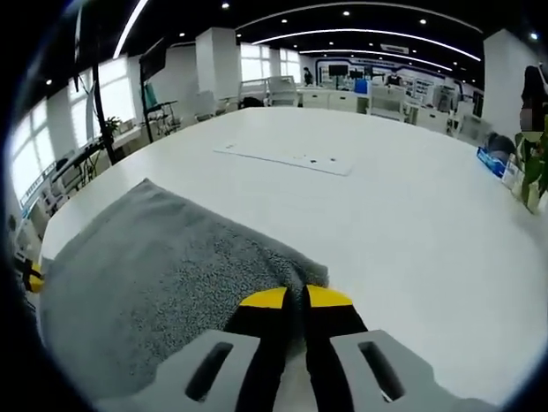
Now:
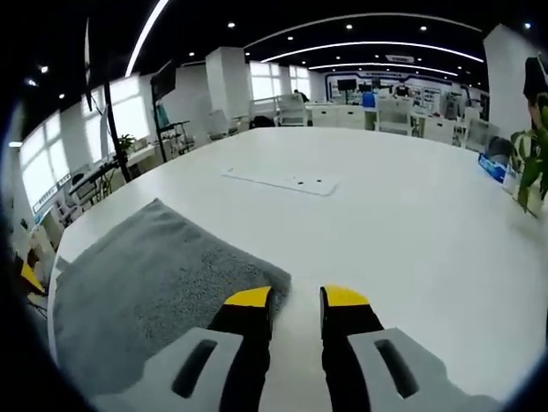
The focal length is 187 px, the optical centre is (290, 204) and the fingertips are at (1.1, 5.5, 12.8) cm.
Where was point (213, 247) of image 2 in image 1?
[224, 232]
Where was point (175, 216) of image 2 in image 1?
[169, 196]
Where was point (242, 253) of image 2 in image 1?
[264, 238]
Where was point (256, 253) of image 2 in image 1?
[280, 238]
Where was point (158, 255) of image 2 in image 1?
[155, 244]
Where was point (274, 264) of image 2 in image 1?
[302, 253]
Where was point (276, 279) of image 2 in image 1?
[309, 271]
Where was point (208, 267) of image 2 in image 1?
[222, 256]
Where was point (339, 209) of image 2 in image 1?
[360, 190]
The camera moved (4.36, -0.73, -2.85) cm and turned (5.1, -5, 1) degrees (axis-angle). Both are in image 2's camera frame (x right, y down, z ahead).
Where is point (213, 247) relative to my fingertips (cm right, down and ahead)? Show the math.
Match in image 1: (224, 232)
Lens distortion: too large to triangulate
Depth ≈ 20.9 cm
Right of the camera ≈ -9.5 cm
Down from the camera ≈ 5.2 cm
From the fingertips = (right, down, depth) − fingertips = (-9.5, 5.2, 20.9) − (1.1, 5.5, 12.8) = (-10.6, -0.3, 8.1) cm
If I closed now, would that point be between the fingertips? no
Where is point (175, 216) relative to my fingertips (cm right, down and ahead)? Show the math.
Match in image 1: (169, 196)
Lens distortion: too large to triangulate
Depth ≈ 28.2 cm
Right of the camera ≈ -20.4 cm
Down from the camera ≈ 2.1 cm
From the fingertips = (right, down, depth) − fingertips = (-20.4, 2.1, 28.2) − (1.1, 5.5, 12.8) = (-21.5, -3.4, 15.4) cm
If I closed now, would that point be between the fingertips? no
